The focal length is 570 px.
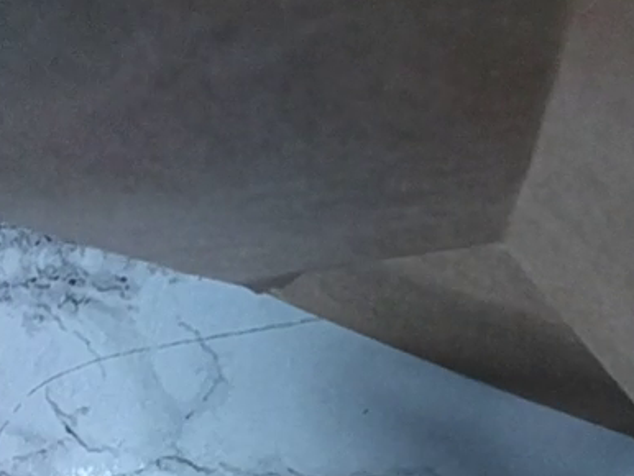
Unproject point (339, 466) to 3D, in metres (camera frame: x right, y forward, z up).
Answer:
(0.005, 0.144, -0.061)

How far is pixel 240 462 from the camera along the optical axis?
0.499 ft

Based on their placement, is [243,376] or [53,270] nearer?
[243,376]

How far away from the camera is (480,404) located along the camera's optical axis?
0.137m

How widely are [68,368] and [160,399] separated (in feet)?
0.126

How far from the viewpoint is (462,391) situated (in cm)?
13.9

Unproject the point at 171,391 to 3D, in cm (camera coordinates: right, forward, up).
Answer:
(-4.4, 16.3, -4.5)

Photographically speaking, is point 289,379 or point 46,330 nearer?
point 289,379

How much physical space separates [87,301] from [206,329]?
0.152ft

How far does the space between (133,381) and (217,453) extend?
0.116 ft

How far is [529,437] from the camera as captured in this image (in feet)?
0.432

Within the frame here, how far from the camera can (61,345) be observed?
7.00 inches

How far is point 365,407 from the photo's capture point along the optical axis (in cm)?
14.6

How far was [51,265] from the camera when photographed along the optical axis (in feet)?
0.609

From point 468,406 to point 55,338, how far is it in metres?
0.136

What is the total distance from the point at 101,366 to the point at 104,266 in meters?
0.032

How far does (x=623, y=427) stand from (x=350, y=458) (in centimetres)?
7.2

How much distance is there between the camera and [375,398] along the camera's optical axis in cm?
14.5

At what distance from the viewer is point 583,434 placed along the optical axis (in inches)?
5.03

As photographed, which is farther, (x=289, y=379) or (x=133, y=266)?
(x=133, y=266)

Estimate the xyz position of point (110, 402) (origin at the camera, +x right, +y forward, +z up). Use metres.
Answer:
(-0.066, 0.168, -0.052)
